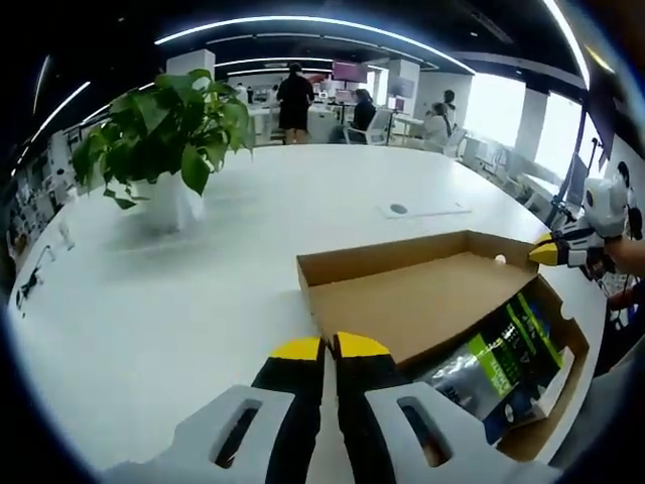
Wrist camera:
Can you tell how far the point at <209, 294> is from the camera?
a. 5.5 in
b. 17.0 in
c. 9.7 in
c. 9.7 in

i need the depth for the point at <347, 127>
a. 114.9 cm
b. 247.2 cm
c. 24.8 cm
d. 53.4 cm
b. 247.2 cm

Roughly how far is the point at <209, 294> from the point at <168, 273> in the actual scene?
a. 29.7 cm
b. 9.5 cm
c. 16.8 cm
b. 9.5 cm

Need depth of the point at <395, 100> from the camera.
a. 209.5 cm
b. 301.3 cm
b. 301.3 cm

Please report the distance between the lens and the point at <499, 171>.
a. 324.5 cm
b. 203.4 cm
a. 324.5 cm

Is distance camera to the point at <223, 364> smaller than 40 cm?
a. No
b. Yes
b. Yes

